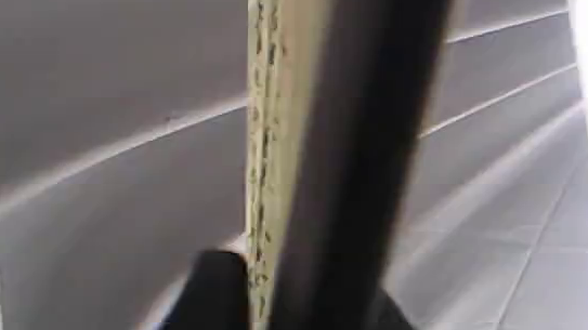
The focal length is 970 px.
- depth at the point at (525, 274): 192 centimeters
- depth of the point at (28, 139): 160 centimeters
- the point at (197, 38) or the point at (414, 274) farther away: the point at (414, 274)
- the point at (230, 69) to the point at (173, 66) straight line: 9 centimeters
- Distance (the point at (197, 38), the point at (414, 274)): 69 centimeters
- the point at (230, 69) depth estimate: 154 centimeters
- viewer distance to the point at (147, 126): 159 centimeters
